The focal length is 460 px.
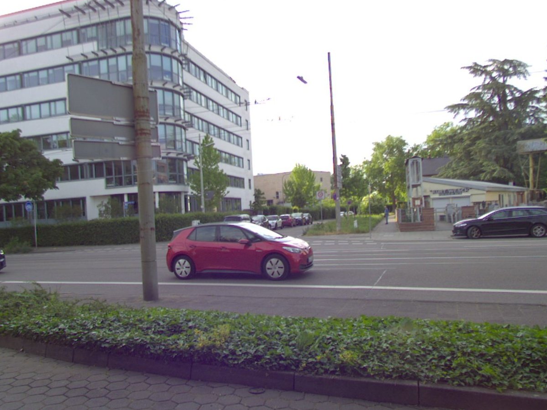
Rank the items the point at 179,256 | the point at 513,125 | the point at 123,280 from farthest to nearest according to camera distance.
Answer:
the point at 513,125
the point at 123,280
the point at 179,256

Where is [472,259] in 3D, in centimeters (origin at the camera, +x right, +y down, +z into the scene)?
(607, 162, 1442)

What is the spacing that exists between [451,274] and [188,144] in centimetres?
4359

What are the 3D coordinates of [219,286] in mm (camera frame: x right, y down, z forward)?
(-1411, 2019, 11549)

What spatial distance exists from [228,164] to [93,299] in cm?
5481

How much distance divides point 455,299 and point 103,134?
743cm

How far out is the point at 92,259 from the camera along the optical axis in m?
22.0

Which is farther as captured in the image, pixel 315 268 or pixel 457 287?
pixel 315 268

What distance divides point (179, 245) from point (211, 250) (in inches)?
40.6

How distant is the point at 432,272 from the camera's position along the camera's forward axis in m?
12.0

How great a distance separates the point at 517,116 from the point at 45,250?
71354mm

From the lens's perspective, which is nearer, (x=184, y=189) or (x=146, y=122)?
(x=146, y=122)

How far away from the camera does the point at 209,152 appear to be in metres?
42.0

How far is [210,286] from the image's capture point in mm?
11604

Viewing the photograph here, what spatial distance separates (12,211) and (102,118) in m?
51.7

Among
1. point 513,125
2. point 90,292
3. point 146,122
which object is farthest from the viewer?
point 513,125

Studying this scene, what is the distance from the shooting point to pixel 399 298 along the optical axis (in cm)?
909

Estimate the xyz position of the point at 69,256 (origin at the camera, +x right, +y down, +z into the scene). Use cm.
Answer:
(-1143, 279, 2466)

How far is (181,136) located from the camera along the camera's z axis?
42.9 m

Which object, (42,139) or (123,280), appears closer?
(123,280)

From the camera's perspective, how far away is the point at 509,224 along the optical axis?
2343cm

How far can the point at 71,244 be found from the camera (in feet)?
107

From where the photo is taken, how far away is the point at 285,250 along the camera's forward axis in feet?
40.9
